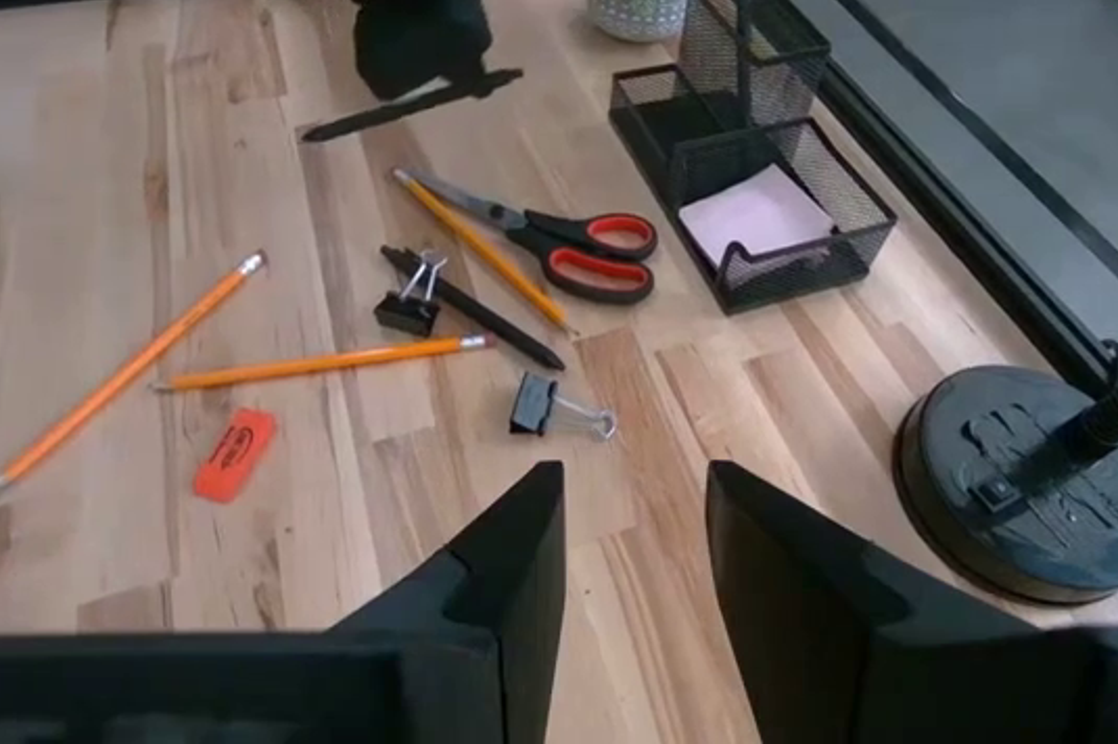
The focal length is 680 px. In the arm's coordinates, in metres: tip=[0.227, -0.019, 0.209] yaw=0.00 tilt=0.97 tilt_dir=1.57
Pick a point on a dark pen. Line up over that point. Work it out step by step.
Dark pen: at (404, 260)
Where the gripper would land: (601, 708)
Offset right in the picture ≈ -0.120 m
Offset up in the picture ≈ 0.248 m
Picture right, in the arm's axes = (cos(yaw), sin(yaw)) = (cos(0.00), sin(0.00)) = (1.000, 0.000)
Picture up, in the arm's axes = (-sin(yaw), cos(yaw)) = (0.000, 1.000)
Move = offset right × picture right + offset up × picture up = -0.120 × (1.000, 0.000) + 0.248 × (0.000, 1.000) = (-0.120, 0.248) m
Goal = tip + move = (0.227, -0.019) + (-0.120, 0.248) = (0.107, 0.229) m
Distance to move = √((-0.120)² + 0.248²) = 0.276 m
Lined up before moving (within 0.02 m)? 0.276 ≥ 0.02, so no
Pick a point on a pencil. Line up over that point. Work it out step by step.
Pencil: at (226, 285)
Where the gripper would land: (601, 708)
Offset right in the picture ≈ -0.222 m
Offset up in the picture ≈ 0.223 m
Picture right, in the arm's axes = (cos(yaw), sin(yaw)) = (cos(0.00), sin(0.00)) = (1.000, 0.000)
Picture up, in the arm's axes = (-sin(yaw), cos(yaw)) = (0.000, 1.000)
Move = offset right × picture right + offset up × picture up = -0.222 × (1.000, 0.000) + 0.223 × (0.000, 1.000) = (-0.222, 0.223) m
Goal = tip + move = (0.227, -0.019) + (-0.222, 0.223) = (0.005, 0.204) m
Distance to move = √((-0.222)² + 0.223²) = 0.315 m
Lined up before moving (within 0.02 m)? 0.315 ≥ 0.02, so no
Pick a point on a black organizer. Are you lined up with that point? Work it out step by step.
Black organizer: at (738, 118)
Where the gripper would land: (601, 708)
Offset right in the picture ≈ 0.092 m
Offset up in the picture ≈ 0.346 m
Picture right, in the arm's axes = (cos(yaw), sin(yaw)) = (cos(0.00), sin(0.00)) = (1.000, 0.000)
Picture up, in the arm's axes = (-sin(yaw), cos(yaw)) = (0.000, 1.000)
Move = offset right × picture right + offset up × picture up = 0.092 × (1.000, 0.000) + 0.346 × (0.000, 1.000) = (0.092, 0.346) m
Goal = tip + move = (0.227, -0.019) + (0.092, 0.346) = (0.319, 0.327) m
Distance to move = √(0.092² + 0.346²) = 0.358 m
Lined up (within 0.02 m)? 0.358 ≥ 0.02, so no
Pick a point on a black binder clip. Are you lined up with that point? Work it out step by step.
Black binder clip: at (408, 314)
Where the gripper would land: (601, 708)
Offset right in the picture ≈ -0.110 m
Offset up in the picture ≈ 0.203 m
Picture right, in the arm's axes = (cos(yaw), sin(yaw)) = (cos(0.00), sin(0.00)) = (1.000, 0.000)
Picture up, in the arm's axes = (-sin(yaw), cos(yaw)) = (0.000, 1.000)
Move = offset right × picture right + offset up × picture up = -0.110 × (1.000, 0.000) + 0.203 × (0.000, 1.000) = (-0.110, 0.203) m
Goal = tip + move = (0.227, -0.019) + (-0.110, 0.203) = (0.117, 0.184) m
Distance to move = √((-0.110)² + 0.203²) = 0.231 m
Lined up (within 0.02 m)? 0.231 ≥ 0.02, so no
